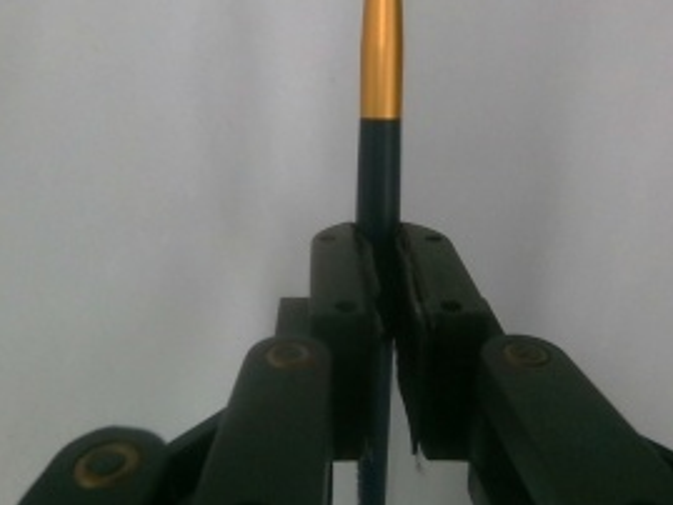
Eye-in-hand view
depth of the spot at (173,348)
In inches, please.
5.4 inches.
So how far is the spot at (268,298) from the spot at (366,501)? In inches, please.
2.1 inches.
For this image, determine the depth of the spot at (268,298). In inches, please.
5.5 inches.
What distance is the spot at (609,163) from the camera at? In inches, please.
5.8 inches.
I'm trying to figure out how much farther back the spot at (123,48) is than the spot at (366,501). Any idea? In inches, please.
0.8 inches.
